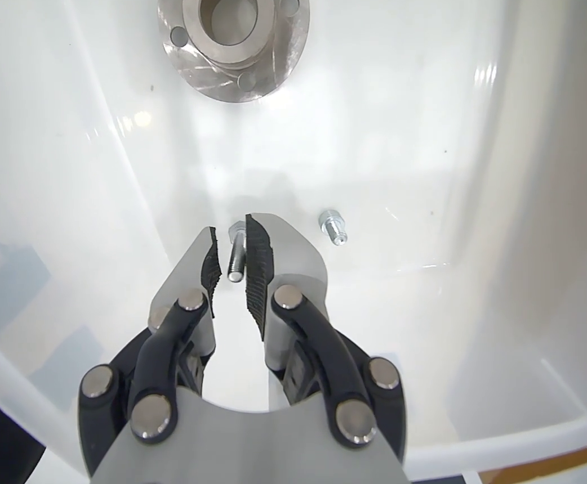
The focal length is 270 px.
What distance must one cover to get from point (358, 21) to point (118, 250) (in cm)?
17.1

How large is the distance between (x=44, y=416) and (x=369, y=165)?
16.2 centimetres

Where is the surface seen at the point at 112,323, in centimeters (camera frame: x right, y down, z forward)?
(-13.6, 6.2, 18.7)

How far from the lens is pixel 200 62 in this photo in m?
0.10

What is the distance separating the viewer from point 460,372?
0.22m

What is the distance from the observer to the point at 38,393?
0.07m

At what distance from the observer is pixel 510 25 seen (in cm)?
11.1

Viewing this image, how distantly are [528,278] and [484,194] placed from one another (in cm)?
5.6

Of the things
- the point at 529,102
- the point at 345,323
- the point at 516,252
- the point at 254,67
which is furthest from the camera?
the point at 345,323

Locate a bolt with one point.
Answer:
(236, 263)

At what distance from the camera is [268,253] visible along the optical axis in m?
0.10

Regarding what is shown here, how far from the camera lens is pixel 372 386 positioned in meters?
0.07

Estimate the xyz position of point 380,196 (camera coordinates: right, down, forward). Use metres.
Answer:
(0.045, -0.024, 0.149)

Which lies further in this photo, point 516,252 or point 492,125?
point 516,252

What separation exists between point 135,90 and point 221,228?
0.08m

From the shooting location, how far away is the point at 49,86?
10.4cm

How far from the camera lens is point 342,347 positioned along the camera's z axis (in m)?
0.08

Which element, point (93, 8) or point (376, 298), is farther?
point (376, 298)
